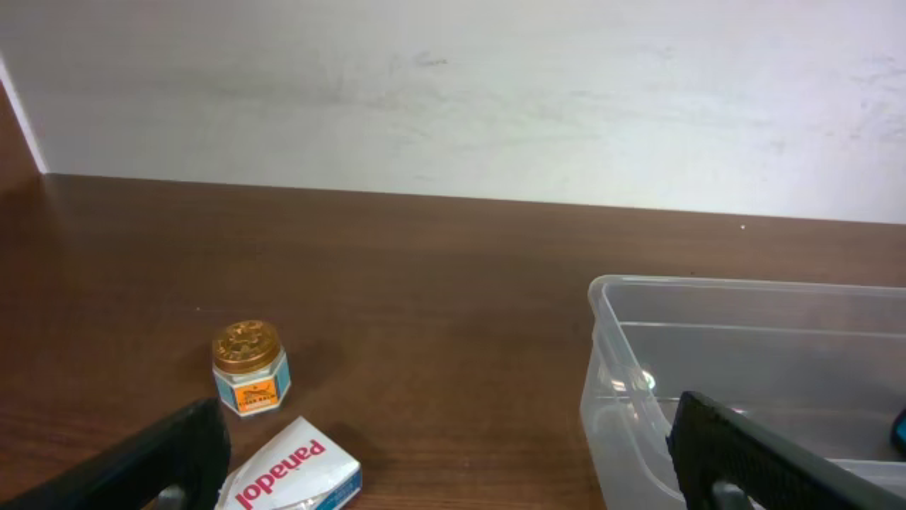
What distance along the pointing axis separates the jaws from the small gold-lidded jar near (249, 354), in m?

0.148 m along the approach axis.

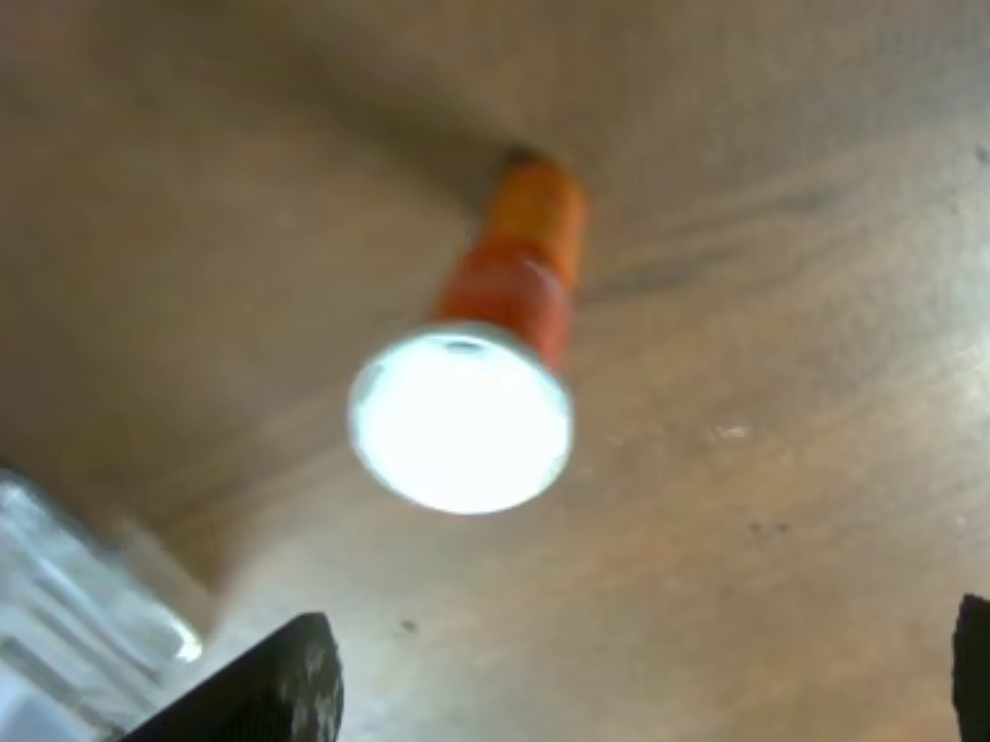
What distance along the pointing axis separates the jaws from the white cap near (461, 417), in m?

0.048 m along the approach axis.

